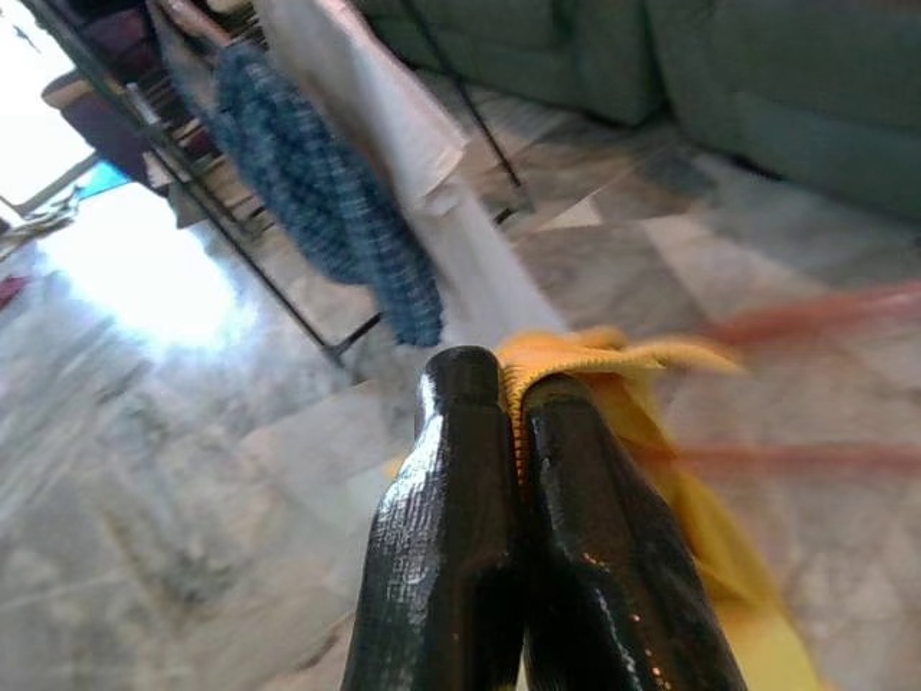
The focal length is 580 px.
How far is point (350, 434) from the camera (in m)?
1.107
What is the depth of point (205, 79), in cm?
56.8
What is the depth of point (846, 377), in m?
0.864
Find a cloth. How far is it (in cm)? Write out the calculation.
Location: (318, 186)
Edges: (217, 65), (439, 337)
Span in the image = √((439 − 217)² + (337 − 65)²) = 351 px
Real span ≈ 34.2 cm
Depth = focal length × real span ÷ span in the image = 580 × 34.2 ÷ 351 = 56.5 cm
